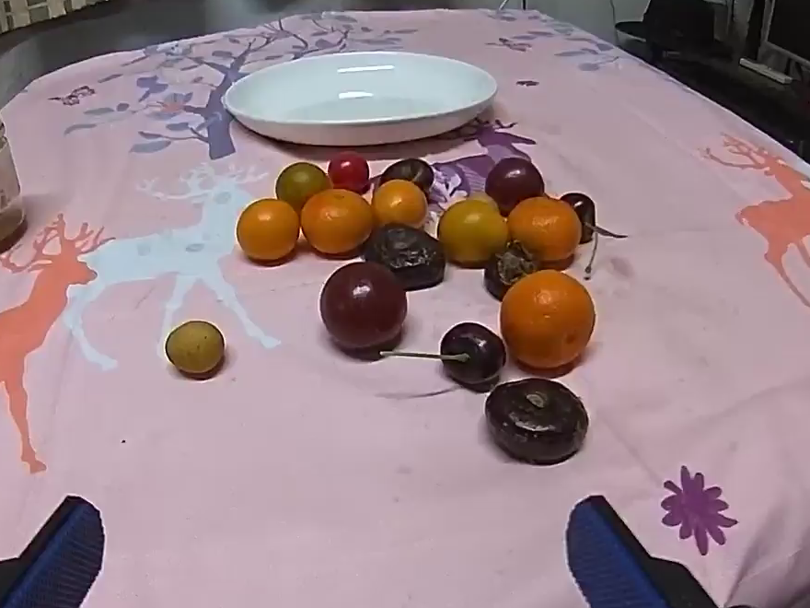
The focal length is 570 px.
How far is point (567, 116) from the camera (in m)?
0.485
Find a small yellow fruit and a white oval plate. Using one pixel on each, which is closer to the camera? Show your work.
Small yellow fruit: pixel (194, 348), depth ≈ 26.2 cm
White oval plate: pixel (348, 99), depth ≈ 54.8 cm
Compare the depths: 26.2 < 54.8
Closer: small yellow fruit
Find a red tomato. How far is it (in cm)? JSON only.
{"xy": [348, 169], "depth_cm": 38.6}
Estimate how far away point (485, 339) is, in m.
0.245
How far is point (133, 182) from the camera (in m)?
0.439
